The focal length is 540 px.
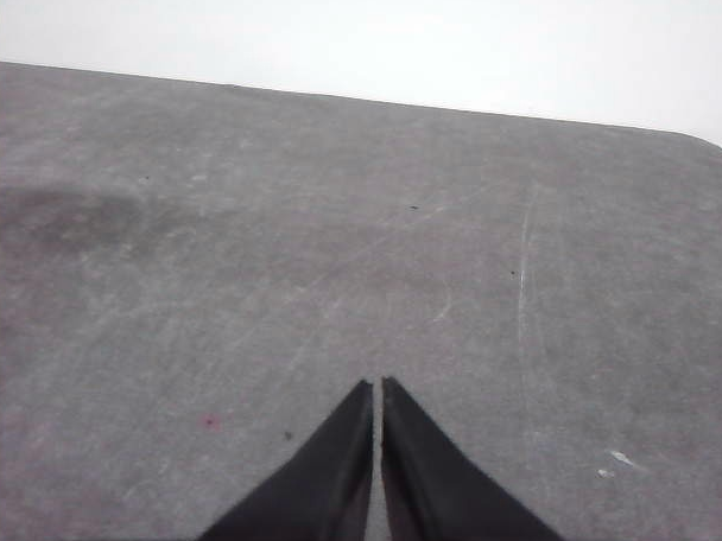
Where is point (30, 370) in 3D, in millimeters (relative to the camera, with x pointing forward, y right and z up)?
(271, -163, -49)

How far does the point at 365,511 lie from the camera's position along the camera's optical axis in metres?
0.105

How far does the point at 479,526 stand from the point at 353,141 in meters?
0.522

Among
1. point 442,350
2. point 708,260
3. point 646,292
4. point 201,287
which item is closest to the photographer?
point 442,350

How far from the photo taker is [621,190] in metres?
0.511

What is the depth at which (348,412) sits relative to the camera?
10.6 centimetres

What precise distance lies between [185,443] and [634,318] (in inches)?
10.87

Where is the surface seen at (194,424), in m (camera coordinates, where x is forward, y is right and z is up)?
(0.251, -0.077, -0.071)

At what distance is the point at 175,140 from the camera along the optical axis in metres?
0.528

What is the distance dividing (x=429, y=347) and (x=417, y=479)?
0.227 m

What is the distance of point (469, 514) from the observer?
7.2 centimetres

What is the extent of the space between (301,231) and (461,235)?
0.406ft

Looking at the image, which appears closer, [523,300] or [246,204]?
[523,300]

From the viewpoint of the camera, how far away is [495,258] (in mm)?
392

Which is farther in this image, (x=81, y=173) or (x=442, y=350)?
(x=81, y=173)

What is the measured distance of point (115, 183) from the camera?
1.455 feet

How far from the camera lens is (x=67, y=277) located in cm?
33.6

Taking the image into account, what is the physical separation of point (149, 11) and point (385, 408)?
0.698 m

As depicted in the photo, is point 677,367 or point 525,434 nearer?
point 525,434

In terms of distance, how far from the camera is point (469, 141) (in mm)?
591

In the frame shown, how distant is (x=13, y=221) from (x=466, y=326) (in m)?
0.320

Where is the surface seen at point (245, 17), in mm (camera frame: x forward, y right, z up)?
(653, -139, 305)

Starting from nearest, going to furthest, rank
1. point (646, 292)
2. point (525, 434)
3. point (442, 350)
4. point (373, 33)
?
point (525, 434) < point (442, 350) < point (646, 292) < point (373, 33)
